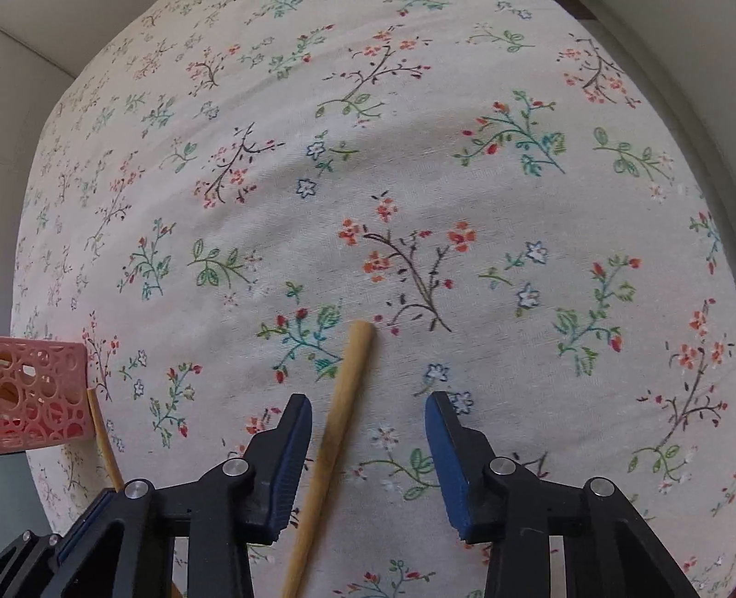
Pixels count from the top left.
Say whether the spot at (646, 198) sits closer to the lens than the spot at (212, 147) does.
yes

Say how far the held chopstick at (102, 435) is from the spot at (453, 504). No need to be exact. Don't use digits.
twenty-two centimetres

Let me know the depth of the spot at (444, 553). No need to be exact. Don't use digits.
eleven centimetres

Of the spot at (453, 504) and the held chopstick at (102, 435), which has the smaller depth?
the spot at (453, 504)

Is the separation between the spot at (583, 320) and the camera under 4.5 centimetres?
no

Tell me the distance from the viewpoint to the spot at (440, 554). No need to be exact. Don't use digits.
twelve centimetres

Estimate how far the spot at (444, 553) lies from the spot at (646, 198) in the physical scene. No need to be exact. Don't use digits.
seventeen centimetres

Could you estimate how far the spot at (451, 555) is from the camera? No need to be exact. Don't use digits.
eleven centimetres

